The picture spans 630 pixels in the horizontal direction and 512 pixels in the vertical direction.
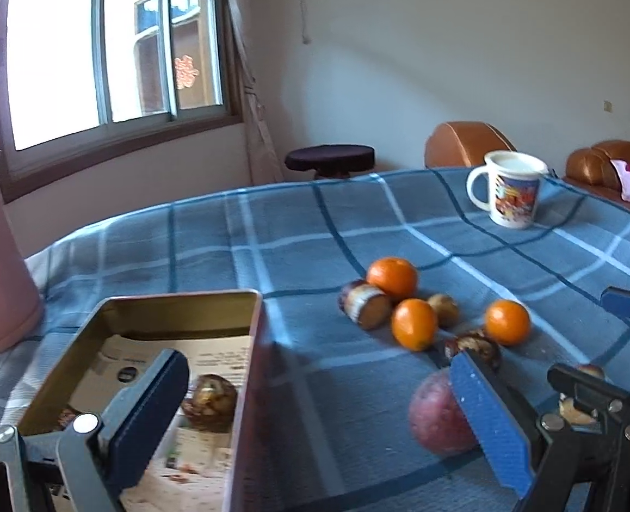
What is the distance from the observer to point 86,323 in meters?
0.22

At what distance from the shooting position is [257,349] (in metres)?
0.20

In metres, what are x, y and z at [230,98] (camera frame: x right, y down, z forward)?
(-0.596, -1.117, 2.116)

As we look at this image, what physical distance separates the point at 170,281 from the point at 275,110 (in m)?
2.43

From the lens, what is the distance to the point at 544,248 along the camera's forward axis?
1.190 feet

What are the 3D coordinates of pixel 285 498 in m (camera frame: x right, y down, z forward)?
(-0.016, 0.126, 0.139)

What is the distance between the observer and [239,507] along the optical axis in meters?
0.10

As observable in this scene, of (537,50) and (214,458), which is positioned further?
(537,50)

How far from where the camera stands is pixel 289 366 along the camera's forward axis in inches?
9.13

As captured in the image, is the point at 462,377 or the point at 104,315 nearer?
the point at 462,377

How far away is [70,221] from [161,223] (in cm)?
92.5

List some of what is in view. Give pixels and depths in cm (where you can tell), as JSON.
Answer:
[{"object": "big red fruit", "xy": [436, 418], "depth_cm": 14.2}, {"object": "open tin", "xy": [240, 376]}]

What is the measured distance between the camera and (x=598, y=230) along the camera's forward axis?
337 mm

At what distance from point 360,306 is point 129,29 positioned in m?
1.80

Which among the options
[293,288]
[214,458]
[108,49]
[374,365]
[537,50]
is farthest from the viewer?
[537,50]

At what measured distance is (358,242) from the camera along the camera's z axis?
40.5 centimetres

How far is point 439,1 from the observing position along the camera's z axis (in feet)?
5.82

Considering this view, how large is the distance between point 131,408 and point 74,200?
1.30 m
